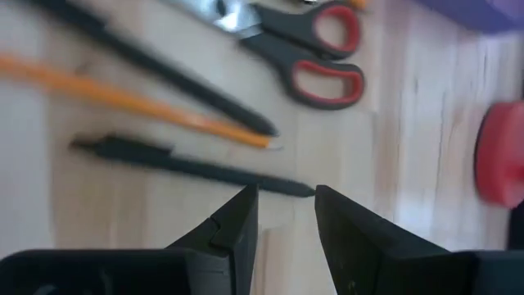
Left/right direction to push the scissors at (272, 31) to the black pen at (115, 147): left.
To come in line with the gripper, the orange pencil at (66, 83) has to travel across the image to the right.
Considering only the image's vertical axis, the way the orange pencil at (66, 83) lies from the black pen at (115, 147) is up.
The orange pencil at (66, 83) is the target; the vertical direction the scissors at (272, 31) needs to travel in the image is down.
